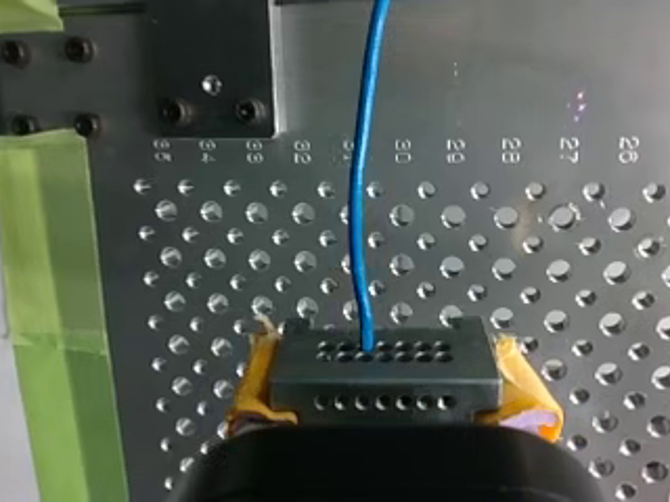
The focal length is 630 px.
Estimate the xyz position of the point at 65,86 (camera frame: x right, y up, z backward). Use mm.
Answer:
(-110, 67, -269)

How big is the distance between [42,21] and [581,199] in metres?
0.22

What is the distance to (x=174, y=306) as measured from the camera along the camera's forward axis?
28.1 cm

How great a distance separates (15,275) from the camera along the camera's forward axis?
0.30 metres

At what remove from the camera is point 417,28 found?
8.97 inches

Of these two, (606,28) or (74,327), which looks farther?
(74,327)

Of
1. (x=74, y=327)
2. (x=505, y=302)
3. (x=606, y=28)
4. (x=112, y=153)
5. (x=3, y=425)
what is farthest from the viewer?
(x=3, y=425)

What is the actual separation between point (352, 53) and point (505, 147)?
0.217 ft

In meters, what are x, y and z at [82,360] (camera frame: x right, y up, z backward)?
(-0.116, -0.051, -0.298)

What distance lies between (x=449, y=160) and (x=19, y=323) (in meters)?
0.21

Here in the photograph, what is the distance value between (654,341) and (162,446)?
21.8 centimetres

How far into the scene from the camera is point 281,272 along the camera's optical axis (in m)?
0.26

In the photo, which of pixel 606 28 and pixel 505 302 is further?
pixel 505 302

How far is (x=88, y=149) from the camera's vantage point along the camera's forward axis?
0.27 m

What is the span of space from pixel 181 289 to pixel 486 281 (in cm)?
13.0

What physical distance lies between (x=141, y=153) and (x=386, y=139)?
0.10 metres

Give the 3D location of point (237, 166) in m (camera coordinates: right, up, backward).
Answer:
(-0.039, 0.034, -0.257)

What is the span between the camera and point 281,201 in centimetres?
25.6

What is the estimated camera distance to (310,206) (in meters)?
0.25

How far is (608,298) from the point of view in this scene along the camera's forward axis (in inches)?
9.04

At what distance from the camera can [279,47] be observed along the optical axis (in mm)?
241

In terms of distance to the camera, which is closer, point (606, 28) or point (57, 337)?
point (606, 28)

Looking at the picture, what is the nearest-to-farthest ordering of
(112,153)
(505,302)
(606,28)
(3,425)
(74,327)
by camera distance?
(606,28), (505,302), (112,153), (74,327), (3,425)
